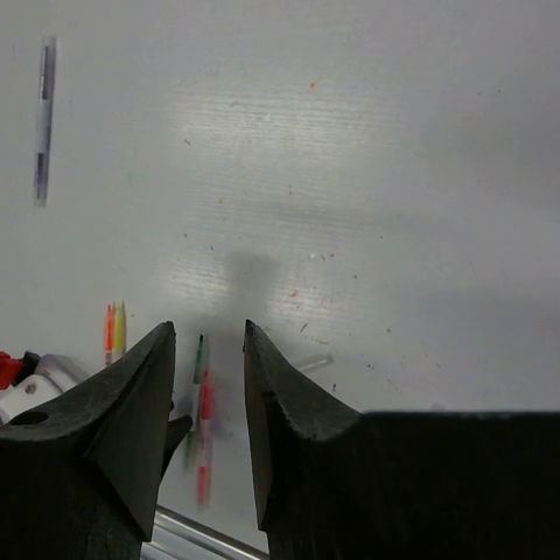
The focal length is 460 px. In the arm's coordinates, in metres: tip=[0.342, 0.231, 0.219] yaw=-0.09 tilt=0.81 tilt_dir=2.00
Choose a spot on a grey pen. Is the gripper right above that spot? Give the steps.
Grey pen: at (49, 41)
Where the gripper would land: (353, 252)
Error right in the picture ≈ -0.277 m
Error up in the picture ≈ 0.175 m
Picture right, in the arm's axes = (cos(yaw), sin(yaw)) = (cos(-0.09), sin(-0.09)) = (0.996, -0.090)
Picture up, in the arm's axes = (-sin(yaw), cos(yaw)) = (0.090, 0.996)
Move = error right * picture right + error up * picture up = -0.277 * (0.996, -0.090) + 0.175 * (0.090, 0.996) = (-0.260, 0.199) m
New position = tip + move = (0.342, 0.231) + (-0.260, 0.199) = (0.082, 0.430) m
Distance to move = sqrt((-0.260)^2 + 0.199^2) = 0.327 m
Lined up (within 0.02 m)? 0.327 >= 0.02, so no
